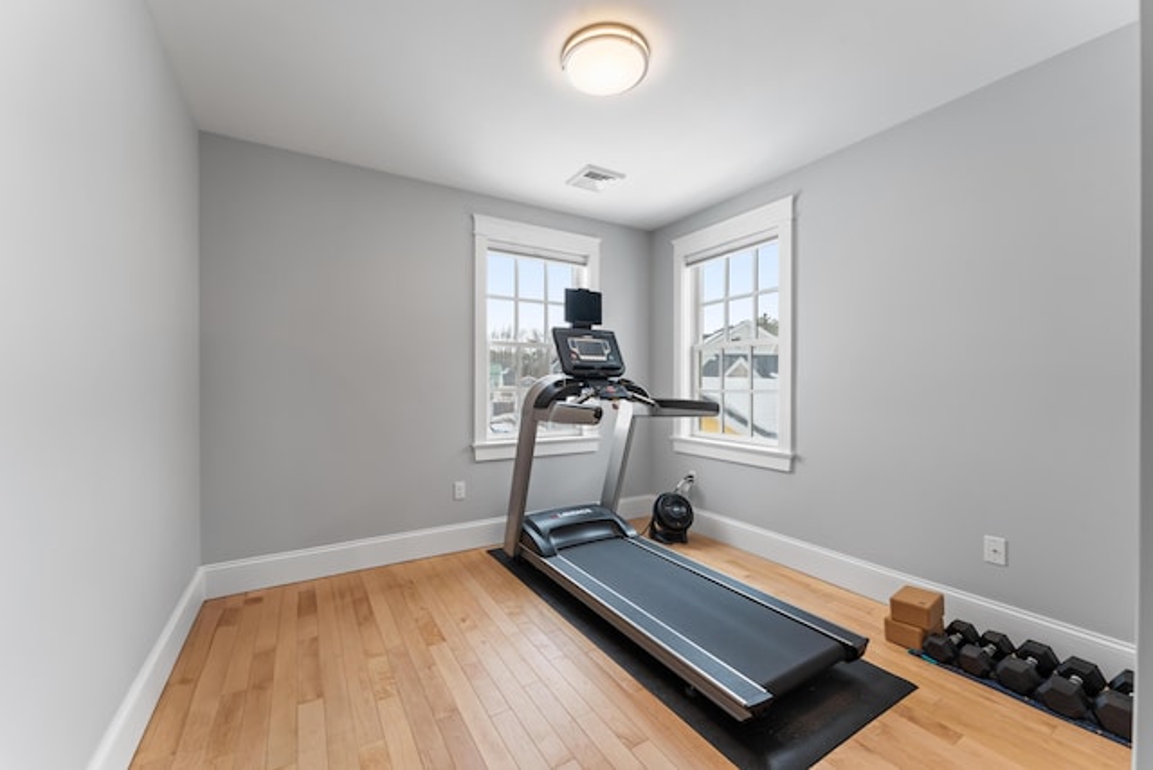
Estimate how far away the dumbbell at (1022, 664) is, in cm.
196.0
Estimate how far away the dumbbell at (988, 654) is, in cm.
207.2
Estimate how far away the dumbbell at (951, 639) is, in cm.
217.6
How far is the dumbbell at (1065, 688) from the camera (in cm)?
183.3
